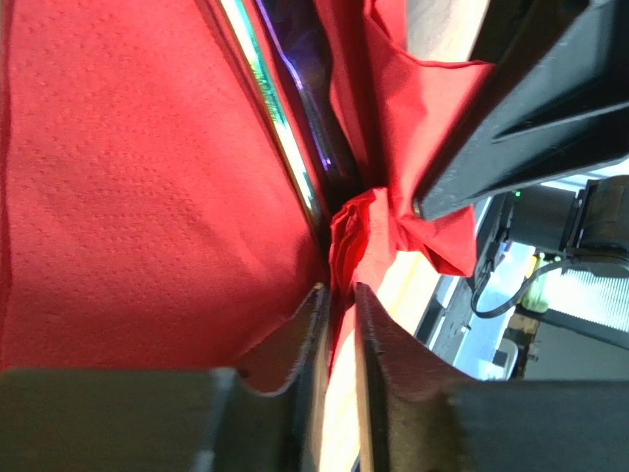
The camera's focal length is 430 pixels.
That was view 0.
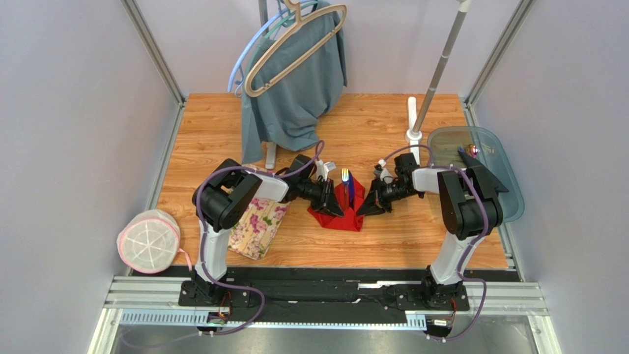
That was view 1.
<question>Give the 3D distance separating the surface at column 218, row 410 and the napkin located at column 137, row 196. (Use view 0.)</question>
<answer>around 6.5 centimeters</answer>
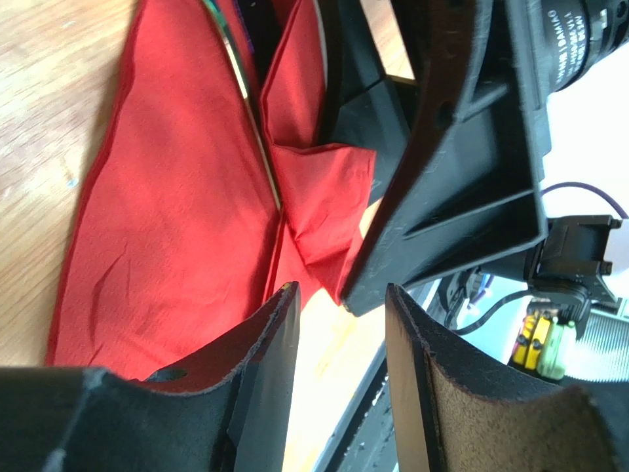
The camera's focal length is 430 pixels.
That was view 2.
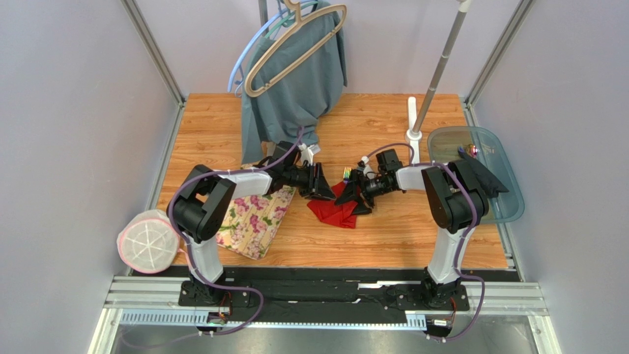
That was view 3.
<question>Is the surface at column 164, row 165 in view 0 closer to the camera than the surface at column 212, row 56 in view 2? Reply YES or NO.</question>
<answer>YES</answer>
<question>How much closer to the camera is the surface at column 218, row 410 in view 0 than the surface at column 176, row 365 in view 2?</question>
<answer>4.7 centimeters</answer>
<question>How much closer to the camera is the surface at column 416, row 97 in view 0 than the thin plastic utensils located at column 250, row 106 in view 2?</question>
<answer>5.1 centimeters</answer>
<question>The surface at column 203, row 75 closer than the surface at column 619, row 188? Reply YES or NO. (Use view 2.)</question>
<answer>YES</answer>
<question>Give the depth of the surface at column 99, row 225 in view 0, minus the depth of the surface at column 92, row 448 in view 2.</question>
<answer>5.0 centimeters</answer>
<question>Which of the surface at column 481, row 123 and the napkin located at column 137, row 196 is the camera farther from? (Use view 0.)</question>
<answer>the surface at column 481, row 123</answer>
